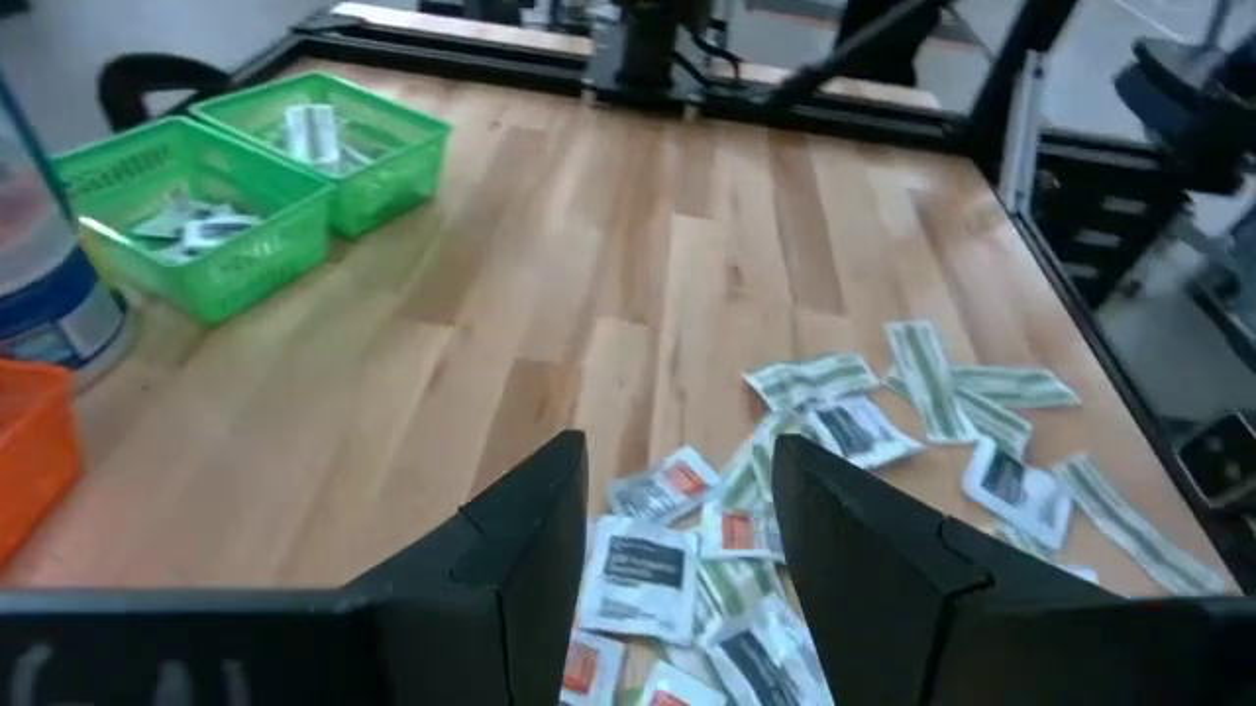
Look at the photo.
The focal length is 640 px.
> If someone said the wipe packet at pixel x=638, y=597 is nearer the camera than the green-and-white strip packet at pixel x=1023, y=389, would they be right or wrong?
Right.
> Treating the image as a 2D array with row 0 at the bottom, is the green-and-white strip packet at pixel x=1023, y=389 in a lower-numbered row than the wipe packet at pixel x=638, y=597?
No.
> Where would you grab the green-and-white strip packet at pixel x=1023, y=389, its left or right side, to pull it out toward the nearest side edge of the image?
Right.
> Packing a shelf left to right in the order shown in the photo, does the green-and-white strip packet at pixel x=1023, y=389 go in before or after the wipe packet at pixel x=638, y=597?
After.
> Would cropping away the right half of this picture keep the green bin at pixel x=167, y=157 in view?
Yes.
